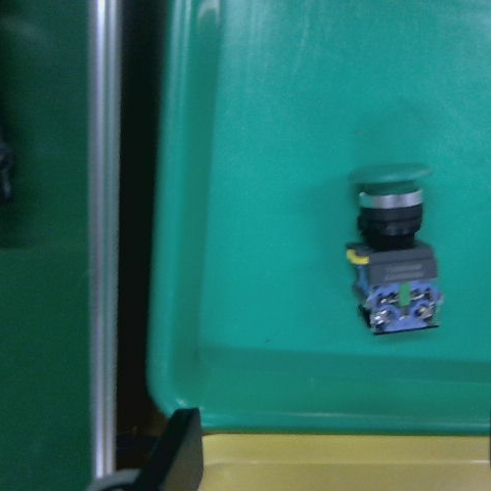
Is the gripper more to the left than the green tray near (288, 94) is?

no

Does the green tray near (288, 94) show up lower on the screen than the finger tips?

no

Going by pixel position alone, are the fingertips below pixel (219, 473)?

no

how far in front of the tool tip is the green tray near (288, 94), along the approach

0.081 m

